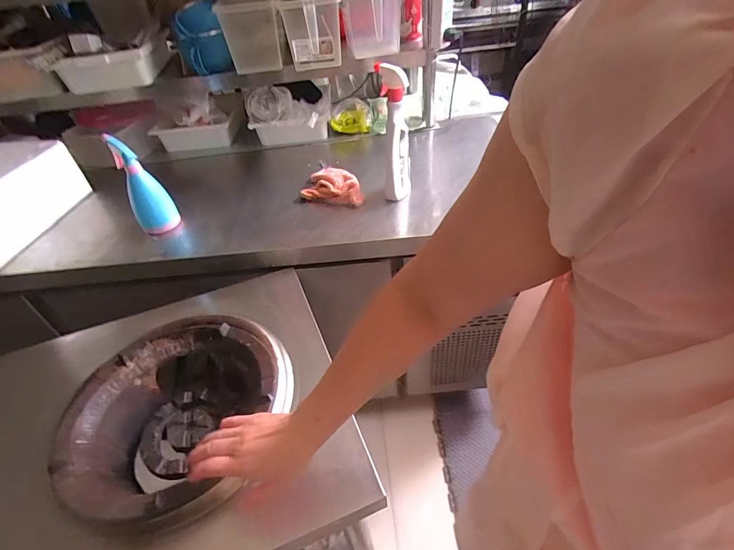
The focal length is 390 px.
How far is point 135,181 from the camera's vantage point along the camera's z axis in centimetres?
79.0

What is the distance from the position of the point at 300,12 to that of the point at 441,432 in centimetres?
120.7

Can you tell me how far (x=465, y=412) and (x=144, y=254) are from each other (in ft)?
3.43

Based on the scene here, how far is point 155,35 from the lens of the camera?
108.2cm

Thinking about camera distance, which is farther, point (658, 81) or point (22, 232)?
point (22, 232)

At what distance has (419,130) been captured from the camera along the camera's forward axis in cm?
112.1

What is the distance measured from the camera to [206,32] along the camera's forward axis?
3.059ft

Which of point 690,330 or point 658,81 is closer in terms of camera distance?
point 658,81

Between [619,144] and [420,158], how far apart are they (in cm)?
92.8

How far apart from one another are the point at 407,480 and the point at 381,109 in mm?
1100

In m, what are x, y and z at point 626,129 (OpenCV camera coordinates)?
(0.085, -0.047, 0.126)

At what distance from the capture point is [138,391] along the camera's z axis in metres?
0.62

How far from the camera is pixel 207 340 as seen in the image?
0.65 metres

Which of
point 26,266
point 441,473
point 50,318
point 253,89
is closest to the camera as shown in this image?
point 26,266

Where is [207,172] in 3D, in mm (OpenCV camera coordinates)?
(-421, -269, 1019)

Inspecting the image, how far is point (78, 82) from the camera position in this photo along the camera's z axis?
926 millimetres

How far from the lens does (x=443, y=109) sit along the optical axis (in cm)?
121.1

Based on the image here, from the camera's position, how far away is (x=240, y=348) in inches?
25.12

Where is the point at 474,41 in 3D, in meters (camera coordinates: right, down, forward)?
(0.686, -1.500, 2.476)

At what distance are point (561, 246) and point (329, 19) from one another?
0.91 metres

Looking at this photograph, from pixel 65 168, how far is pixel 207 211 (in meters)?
0.35

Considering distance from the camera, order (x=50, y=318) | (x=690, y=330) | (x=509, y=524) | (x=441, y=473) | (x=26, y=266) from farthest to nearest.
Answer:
(x=441, y=473), (x=50, y=318), (x=26, y=266), (x=509, y=524), (x=690, y=330)

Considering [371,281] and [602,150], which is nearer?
[602,150]
